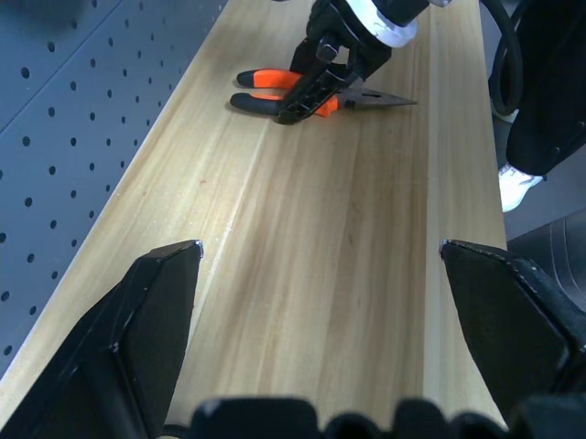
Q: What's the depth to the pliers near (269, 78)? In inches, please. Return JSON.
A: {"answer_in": 13.1}
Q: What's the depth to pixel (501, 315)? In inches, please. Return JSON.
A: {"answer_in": 3.0}
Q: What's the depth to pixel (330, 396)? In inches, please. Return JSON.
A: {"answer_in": 8.0}
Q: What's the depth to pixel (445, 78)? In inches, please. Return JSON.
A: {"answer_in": 13.7}
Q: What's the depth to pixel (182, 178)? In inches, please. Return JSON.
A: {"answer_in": 11.1}
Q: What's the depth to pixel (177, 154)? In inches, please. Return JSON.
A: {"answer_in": 11.6}
